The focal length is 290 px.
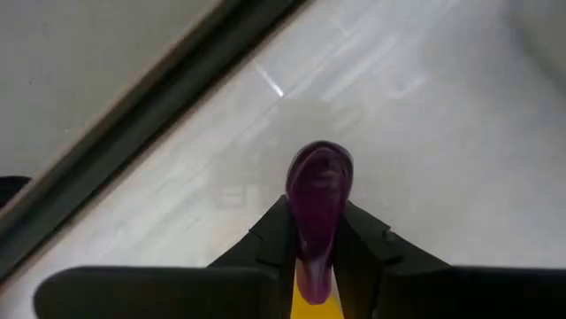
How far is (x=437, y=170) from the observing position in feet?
0.491

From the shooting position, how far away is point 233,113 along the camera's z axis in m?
0.152

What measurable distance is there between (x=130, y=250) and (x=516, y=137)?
21.8 centimetres

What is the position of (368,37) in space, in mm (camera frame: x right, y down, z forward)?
(42, -63, 144)

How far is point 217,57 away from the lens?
0.136 metres

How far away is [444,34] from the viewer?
0.142 meters

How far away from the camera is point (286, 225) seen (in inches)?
3.05

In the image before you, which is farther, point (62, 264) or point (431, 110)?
point (62, 264)

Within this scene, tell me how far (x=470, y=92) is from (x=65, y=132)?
0.712 feet

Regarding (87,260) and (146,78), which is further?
(87,260)

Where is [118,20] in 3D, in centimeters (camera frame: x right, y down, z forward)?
(-8.8, -7.5, 15.0)

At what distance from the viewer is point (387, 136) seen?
149 mm

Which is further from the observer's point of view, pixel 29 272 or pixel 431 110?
pixel 29 272

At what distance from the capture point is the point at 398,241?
0.068 metres

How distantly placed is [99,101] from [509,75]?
0.214 metres

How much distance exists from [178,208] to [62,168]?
62 millimetres

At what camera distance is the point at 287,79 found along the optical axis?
0.148 m
